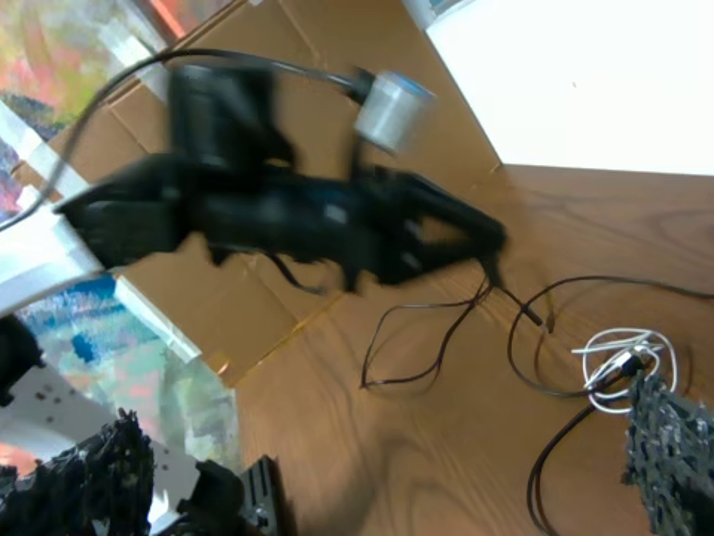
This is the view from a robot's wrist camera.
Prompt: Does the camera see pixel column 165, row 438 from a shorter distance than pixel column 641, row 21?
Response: no

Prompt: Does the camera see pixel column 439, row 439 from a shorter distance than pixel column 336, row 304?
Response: yes

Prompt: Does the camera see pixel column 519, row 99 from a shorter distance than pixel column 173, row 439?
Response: yes

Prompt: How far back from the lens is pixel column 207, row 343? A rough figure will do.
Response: 42 inches, roughly.

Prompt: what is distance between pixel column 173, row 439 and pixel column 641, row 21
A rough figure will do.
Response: About 45 inches, straight-line.

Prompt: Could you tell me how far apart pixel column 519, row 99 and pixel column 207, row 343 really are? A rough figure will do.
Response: ~32 inches

